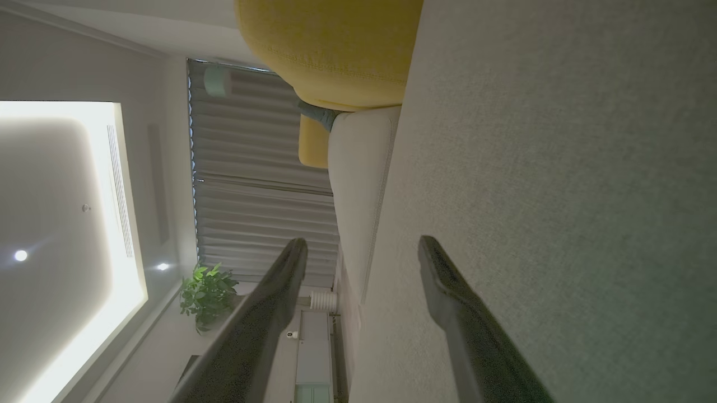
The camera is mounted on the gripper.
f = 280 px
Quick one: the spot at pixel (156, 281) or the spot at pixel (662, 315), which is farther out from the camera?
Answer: spot at pixel (156, 281)
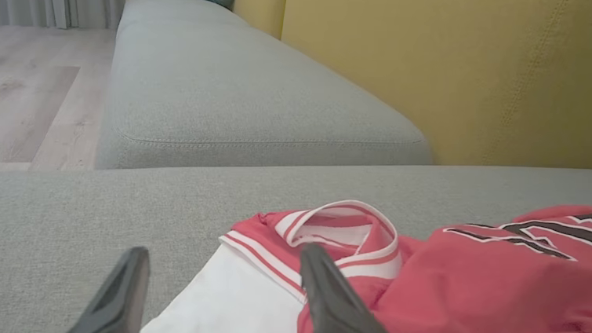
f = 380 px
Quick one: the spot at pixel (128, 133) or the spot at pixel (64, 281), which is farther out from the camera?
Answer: spot at pixel (128, 133)
